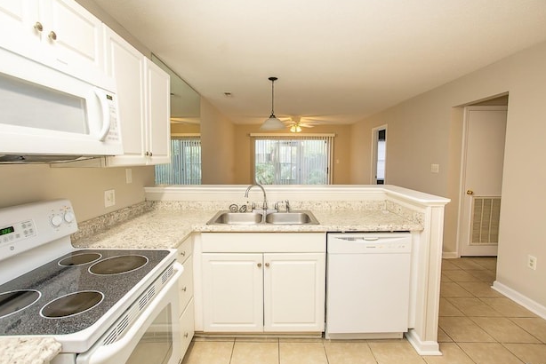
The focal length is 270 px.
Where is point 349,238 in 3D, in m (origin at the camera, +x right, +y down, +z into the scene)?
(0.52, 0.38, 1.83)

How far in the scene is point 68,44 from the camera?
1105 millimetres

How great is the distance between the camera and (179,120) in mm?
3645

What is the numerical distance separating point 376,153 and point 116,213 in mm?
5613

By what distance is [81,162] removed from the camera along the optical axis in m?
1.30

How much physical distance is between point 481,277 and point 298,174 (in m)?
5.21

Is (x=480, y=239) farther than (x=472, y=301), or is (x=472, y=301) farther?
(x=480, y=239)

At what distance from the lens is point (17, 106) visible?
81cm

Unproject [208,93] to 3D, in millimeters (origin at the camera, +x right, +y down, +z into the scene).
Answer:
(-962, -1325, 4080)

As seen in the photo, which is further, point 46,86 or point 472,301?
point 472,301

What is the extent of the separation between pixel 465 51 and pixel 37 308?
3418mm

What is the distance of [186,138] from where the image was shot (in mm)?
3861

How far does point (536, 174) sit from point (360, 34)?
1939 mm

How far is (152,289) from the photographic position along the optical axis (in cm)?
112

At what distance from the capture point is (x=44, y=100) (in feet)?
2.93

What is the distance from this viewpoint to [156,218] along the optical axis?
6.75ft

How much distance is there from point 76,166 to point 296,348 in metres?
1.74

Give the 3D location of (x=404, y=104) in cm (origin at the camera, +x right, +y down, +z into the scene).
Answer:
(224, -133, 464)

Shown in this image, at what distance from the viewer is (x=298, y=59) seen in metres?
2.72

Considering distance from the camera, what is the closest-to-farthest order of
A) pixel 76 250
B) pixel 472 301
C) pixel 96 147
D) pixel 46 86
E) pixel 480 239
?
pixel 46 86 < pixel 96 147 < pixel 76 250 < pixel 472 301 < pixel 480 239

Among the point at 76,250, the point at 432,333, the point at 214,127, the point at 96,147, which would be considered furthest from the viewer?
the point at 214,127

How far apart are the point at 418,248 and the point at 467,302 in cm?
122

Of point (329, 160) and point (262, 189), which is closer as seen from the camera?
point (262, 189)
